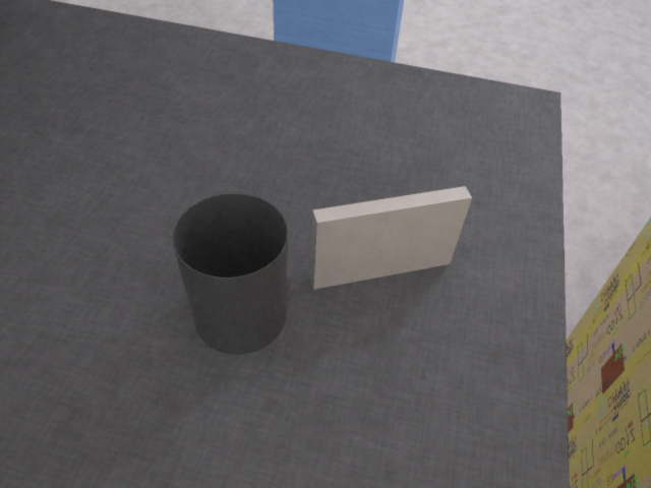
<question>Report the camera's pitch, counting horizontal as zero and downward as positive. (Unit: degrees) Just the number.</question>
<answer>49</answer>
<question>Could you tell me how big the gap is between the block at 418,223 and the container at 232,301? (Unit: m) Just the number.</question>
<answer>0.04</answer>
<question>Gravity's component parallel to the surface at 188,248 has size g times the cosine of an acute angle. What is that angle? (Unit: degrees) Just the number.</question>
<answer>1</answer>
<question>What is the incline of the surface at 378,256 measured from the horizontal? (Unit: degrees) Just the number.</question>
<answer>90</answer>
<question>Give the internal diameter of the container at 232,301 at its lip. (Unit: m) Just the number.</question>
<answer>0.11</answer>
